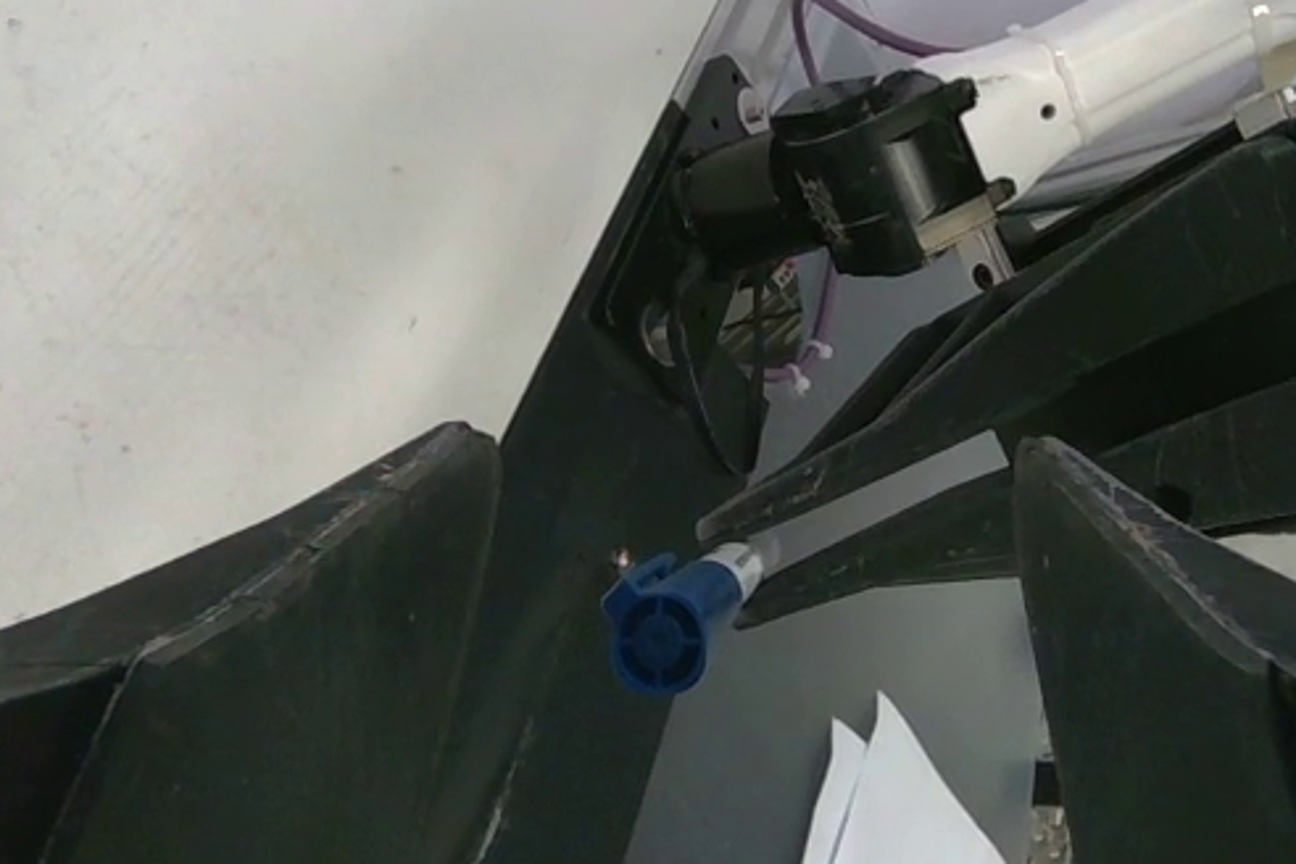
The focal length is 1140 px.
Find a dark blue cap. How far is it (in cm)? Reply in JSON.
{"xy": [673, 607], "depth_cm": 13.3}
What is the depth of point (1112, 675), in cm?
10.3
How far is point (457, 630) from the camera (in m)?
0.14
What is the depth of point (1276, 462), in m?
0.18
